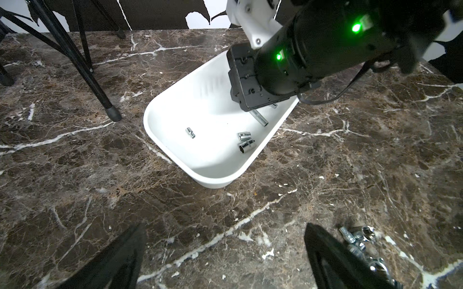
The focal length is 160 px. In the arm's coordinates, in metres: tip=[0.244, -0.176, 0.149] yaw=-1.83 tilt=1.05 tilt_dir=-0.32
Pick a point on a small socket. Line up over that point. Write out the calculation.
Small socket: at (243, 135)
Going straight down, the gripper lands at: (216, 243)
Error right in the picture ≈ 0.041 m
Error up in the picture ≈ 0.153 m
Picture right, in the arm's axes = (cos(yaw), sin(yaw)) = (cos(-1.83), sin(-1.83)) = (-0.256, -0.967)
Picture up, in the arm's axes = (-sin(yaw), cos(yaw)) = (0.967, -0.256)
Move = error right * picture right + error up * picture up = 0.041 * (-0.256, -0.967) + 0.153 * (0.967, -0.256) = (0.137, -0.079) m
Goal = tip + move = (0.244, -0.176) + (0.137, -0.079) = (0.381, -0.255) m
Length of the move = sqrt(0.137^2 + (-0.079)^2) = 0.158 m
Lined up before the move (within 0.02 m)? 0.158 >= 0.02, so no
